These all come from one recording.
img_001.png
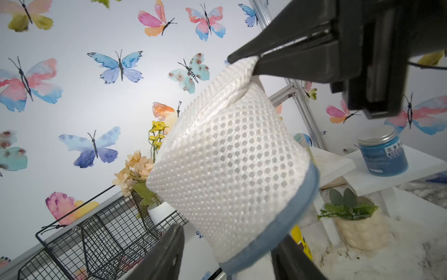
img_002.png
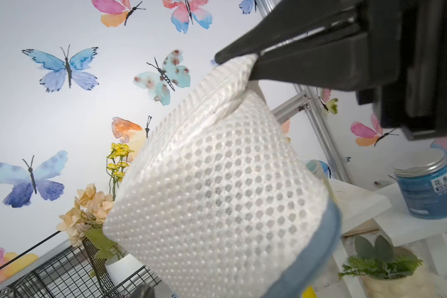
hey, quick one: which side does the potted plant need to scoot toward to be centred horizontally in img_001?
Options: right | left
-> left
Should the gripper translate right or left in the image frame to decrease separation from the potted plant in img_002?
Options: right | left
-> right
